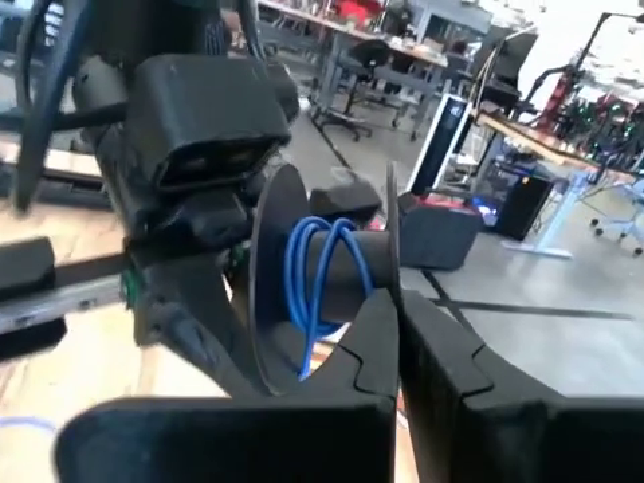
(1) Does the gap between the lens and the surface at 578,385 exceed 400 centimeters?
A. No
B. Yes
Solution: A. No
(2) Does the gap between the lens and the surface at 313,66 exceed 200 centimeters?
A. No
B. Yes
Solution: B. Yes
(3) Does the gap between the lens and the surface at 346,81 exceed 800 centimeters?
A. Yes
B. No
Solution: B. No
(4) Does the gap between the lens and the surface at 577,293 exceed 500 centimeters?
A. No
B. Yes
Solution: A. No
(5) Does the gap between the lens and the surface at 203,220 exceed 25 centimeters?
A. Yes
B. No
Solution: B. No
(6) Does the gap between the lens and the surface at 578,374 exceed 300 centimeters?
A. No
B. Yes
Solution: A. No
